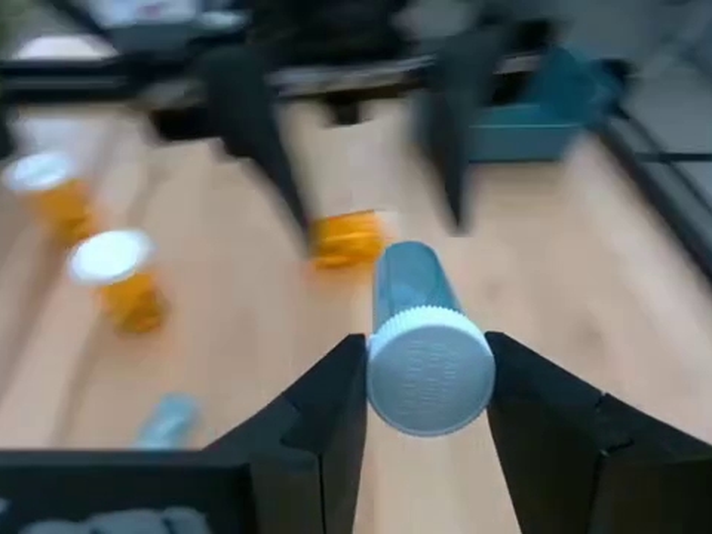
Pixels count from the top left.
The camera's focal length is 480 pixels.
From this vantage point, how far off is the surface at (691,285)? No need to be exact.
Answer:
39 centimeters
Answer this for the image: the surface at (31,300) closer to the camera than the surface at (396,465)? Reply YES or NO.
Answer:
NO
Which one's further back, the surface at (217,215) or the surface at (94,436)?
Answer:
The surface at (217,215)
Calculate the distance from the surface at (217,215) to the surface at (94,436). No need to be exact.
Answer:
21 centimeters
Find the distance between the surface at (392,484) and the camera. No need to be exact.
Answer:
28 centimeters
